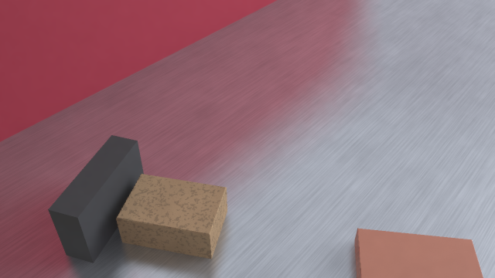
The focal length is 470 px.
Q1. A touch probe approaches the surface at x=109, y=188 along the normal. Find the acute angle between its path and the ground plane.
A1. roughly 0 degrees

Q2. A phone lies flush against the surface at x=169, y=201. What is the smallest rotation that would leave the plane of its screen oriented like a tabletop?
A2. roughly 0 degrees

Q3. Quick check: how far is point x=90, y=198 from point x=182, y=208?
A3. roughly 7.8 centimetres

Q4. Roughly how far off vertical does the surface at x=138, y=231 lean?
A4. roughly 0 degrees

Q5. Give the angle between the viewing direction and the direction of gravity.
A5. roughly 50 degrees

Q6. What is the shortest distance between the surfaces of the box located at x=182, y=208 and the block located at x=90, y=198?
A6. roughly 0.8 centimetres

